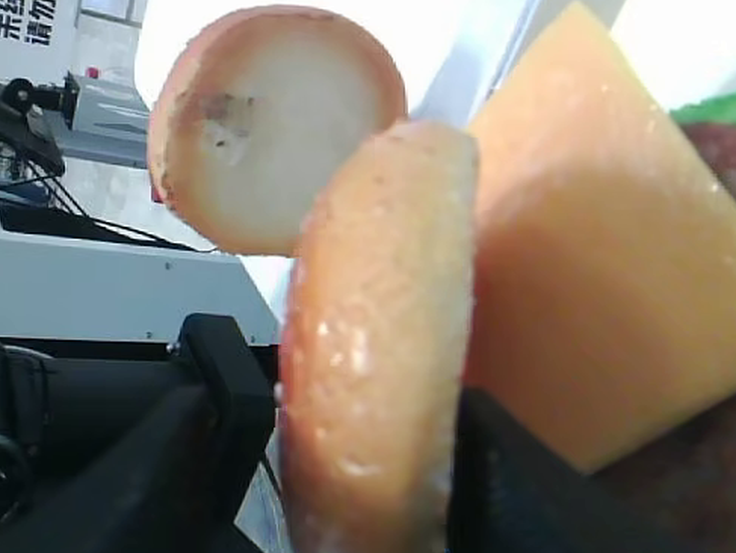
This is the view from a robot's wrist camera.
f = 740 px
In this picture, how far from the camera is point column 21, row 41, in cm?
I'd say 249.2 cm.

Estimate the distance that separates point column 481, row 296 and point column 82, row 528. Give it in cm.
roughly 11.4 cm

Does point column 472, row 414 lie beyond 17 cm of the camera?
no

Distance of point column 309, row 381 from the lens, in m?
Close to 0.101 m.

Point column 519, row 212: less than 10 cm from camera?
no

